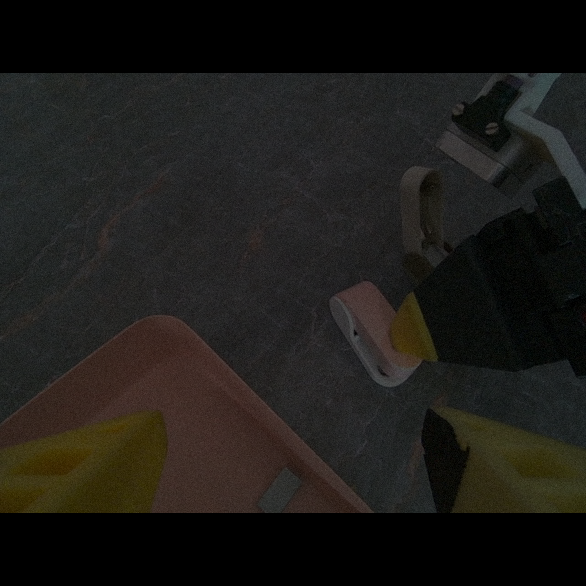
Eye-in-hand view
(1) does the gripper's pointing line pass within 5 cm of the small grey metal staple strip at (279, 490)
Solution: nope
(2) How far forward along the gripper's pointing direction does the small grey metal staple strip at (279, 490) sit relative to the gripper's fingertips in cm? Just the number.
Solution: 5.6
